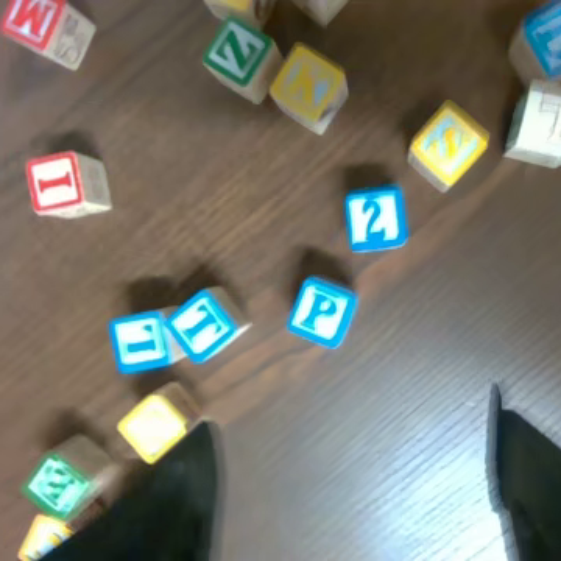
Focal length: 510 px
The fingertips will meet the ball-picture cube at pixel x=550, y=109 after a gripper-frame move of 4.0 inches to the right, 1.7 inches up and 7.7 inches forward.
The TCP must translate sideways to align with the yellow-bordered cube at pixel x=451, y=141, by 2.0 inches to the right.
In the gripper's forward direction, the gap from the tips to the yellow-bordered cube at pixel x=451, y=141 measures 7.6 inches.
